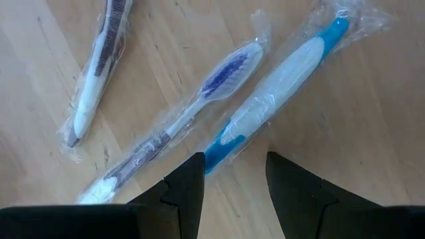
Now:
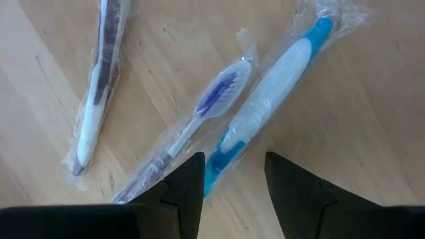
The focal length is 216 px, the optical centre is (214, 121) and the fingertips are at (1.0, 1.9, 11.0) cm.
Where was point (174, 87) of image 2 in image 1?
[179, 65]
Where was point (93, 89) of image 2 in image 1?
[96, 58]
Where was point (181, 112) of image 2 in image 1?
[185, 91]
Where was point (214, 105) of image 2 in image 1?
[220, 86]
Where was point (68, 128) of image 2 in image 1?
[66, 97]
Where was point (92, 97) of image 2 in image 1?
[94, 67]
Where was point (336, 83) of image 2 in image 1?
[349, 82]
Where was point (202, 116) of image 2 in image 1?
[206, 97]
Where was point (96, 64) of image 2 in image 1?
[101, 32]
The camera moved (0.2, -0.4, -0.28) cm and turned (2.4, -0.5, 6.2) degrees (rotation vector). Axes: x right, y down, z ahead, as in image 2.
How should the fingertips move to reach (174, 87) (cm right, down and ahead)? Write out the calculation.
In image 1: (179, 65)
Lens distortion: small
With the camera's turn undone = (179, 65) rotated by (-2.4, 0.5, -6.2) degrees = (176, 79)
Disparity in y = 79 - 87 = -8 px, too small to triangulate
Estimated depth ≈ 11.4 cm
Right of the camera = (x - centre x) * depth / focal length = (174 - 214) * 11.4 / 216 = -2.1 cm
Down from the camera = (y - centre y) * depth / focal length = (87 - 121) * 11.4 / 216 = -1.8 cm
From the fingertips = (right, down, depth) - fingertips = (-2.1, -1.8, 11.4) - (1.0, 1.9, 11.0) = (-3.1, -3.7, 0.4) cm
If I closed now, would that point be between the fingertips? no
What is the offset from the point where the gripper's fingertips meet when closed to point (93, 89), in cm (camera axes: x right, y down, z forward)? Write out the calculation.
In image 1: (96, 58)
Lens distortion: small
With the camera's turn undone = (96, 58) rotated by (-2.4, 0.5, -6.2) degrees = (94, 81)
Disparity in y = 81 - 89 = -8 px, too small to triangulate
Estimated depth ≈ 12.0 cm
Right of the camera = (x - centre x) * depth / focal length = (93 - 214) * 12.0 / 216 = -6.7 cm
Down from the camera = (y - centre y) * depth / focal length = (89 - 121) * 12.0 / 216 = -1.8 cm
From the fingertips = (right, down, depth) - fingertips = (-6.7, -1.8, 12.0) - (1.0, 1.9, 11.0) = (-7.7, -3.7, 1.0) cm
If I closed now, would that point be between the fingertips? no
